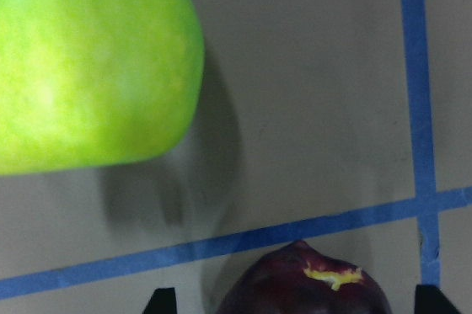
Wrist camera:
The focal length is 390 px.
Would the lime green apple at pixel [98, 47] need a longer hook than the dark maroon apple at pixel [304, 302] to pull it in to the camera? No
Starting at the lime green apple at pixel [98, 47] in the picture, which direction, left or right, leads horizontally to the dark maroon apple at pixel [304, 302]? Right
If the photo were cut along a vertical line running between the dark maroon apple at pixel [304, 302] and the lime green apple at pixel [98, 47], which piece would hold the lime green apple at pixel [98, 47], the right or left one? Left
